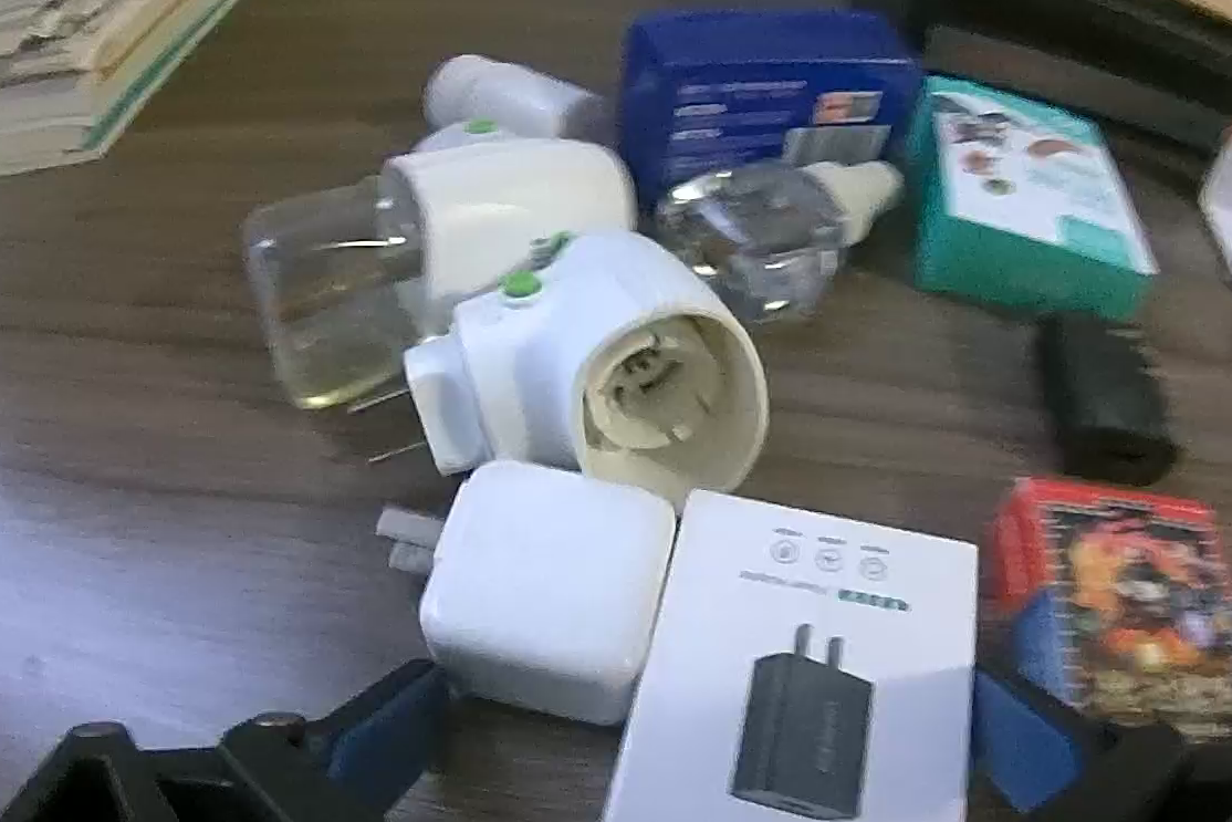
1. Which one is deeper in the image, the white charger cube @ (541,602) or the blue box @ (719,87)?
blue box
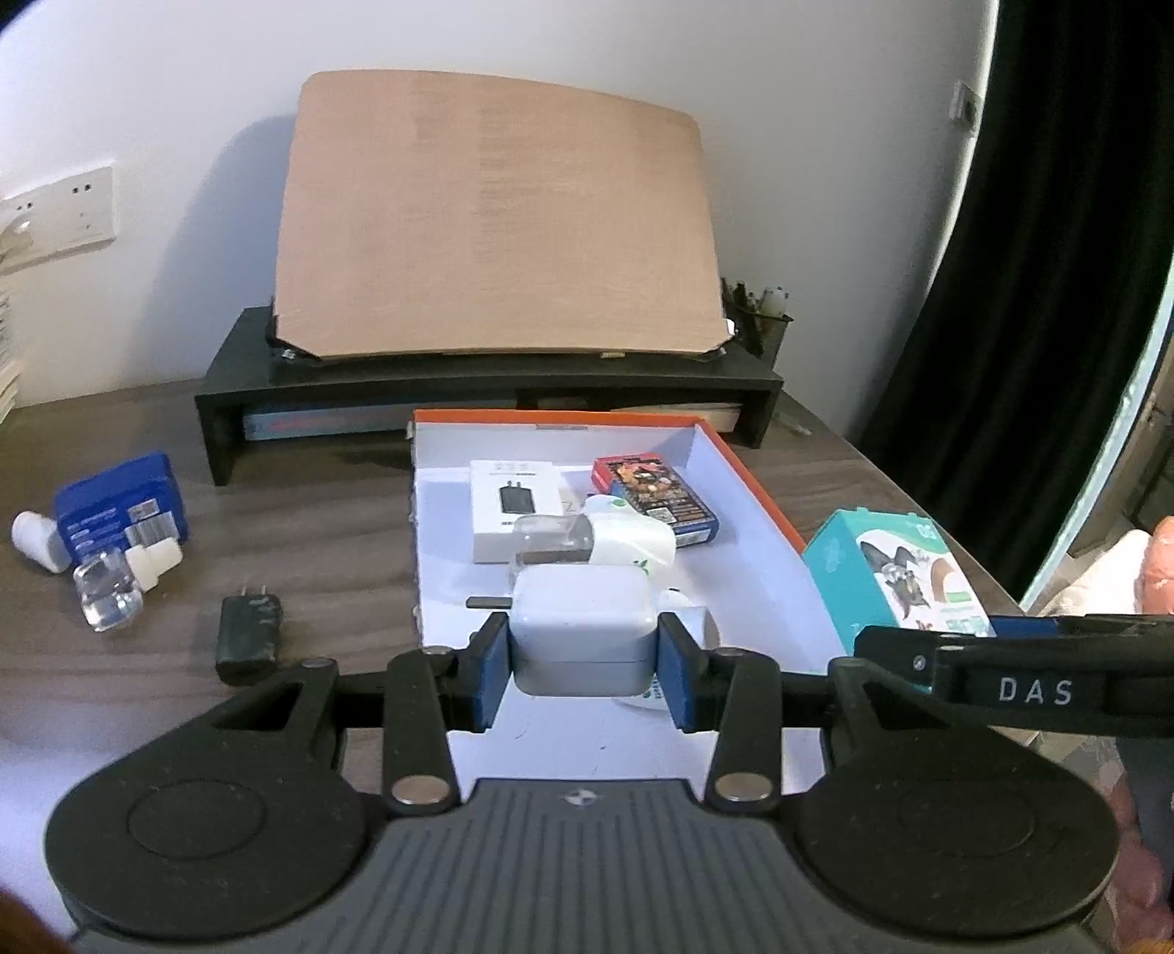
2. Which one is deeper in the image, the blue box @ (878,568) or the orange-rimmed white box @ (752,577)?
orange-rimmed white box
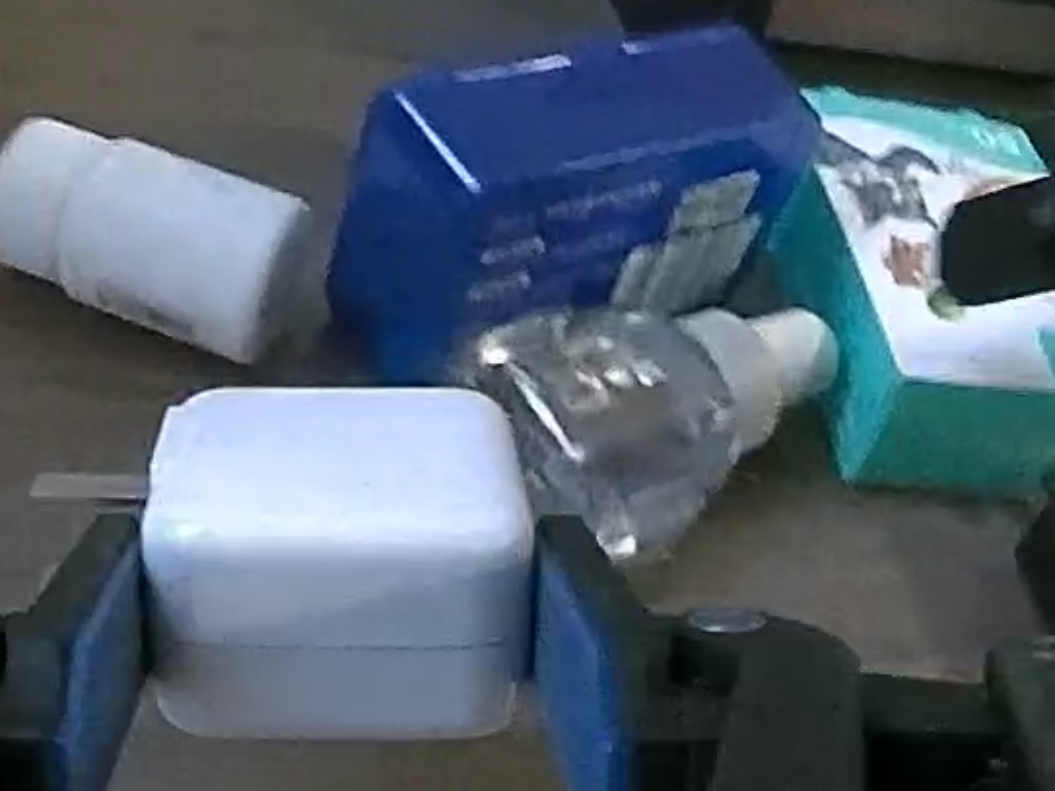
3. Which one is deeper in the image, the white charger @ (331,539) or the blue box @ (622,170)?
blue box
